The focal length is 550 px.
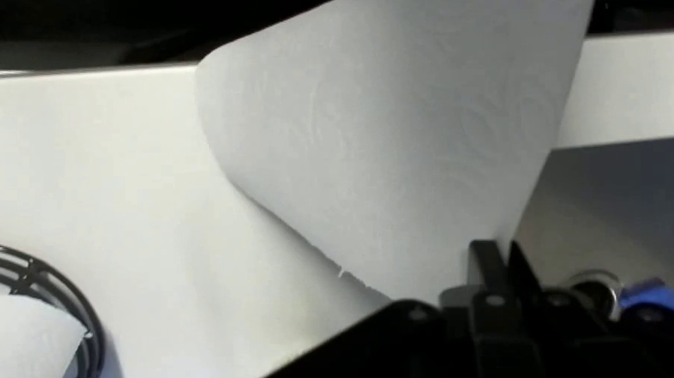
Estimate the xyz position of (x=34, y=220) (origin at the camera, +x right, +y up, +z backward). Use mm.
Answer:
(-206, -22, -400)

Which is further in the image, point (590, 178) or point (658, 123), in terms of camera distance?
point (590, 178)

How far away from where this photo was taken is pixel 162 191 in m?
0.402

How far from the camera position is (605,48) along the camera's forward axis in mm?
397

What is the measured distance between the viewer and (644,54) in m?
0.400

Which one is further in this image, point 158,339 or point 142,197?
point 158,339

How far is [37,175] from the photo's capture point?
39.1 cm

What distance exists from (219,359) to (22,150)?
0.677 ft

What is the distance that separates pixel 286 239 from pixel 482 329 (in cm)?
32.0

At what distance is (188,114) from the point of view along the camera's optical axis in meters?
0.387

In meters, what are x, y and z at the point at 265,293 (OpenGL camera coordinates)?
(-0.056, -0.082, -0.434)

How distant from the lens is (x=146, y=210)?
0.405 m

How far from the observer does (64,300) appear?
0.404 metres

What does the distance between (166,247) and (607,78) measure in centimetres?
35.2

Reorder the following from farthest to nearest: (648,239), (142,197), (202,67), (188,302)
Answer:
(648,239)
(188,302)
(142,197)
(202,67)

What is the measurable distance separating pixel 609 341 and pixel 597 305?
67.4 cm

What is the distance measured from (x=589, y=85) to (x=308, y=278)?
262mm

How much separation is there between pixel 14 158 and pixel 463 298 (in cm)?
35.2

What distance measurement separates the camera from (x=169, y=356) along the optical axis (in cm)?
44.4

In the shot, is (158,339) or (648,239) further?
(648,239)

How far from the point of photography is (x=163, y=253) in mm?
416

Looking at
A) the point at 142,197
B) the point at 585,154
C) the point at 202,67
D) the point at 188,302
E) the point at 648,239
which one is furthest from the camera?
the point at 648,239

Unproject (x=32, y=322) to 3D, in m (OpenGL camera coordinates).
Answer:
(-0.194, -0.087, -0.372)
